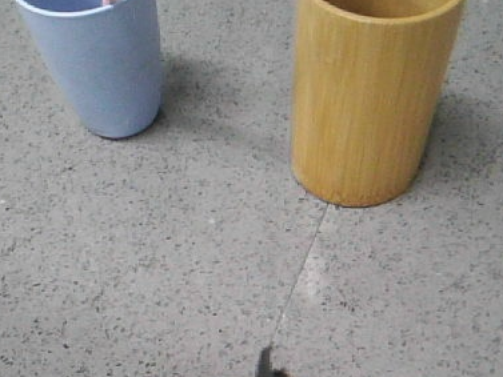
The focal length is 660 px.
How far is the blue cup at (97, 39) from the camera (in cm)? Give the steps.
Physical size ≈ 7.0 cm
Opposite edges: (36, 46), (158, 34)
Size in pixels = √((158 − 36)² + (46 − 34)²) = 123 px
Depth = focal length × physical size ÷ size in pixels = 660 × 7.0 ÷ 123 = 37.6 cm
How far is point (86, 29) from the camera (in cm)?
34.9
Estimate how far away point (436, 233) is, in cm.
38.2
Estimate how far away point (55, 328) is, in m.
0.359
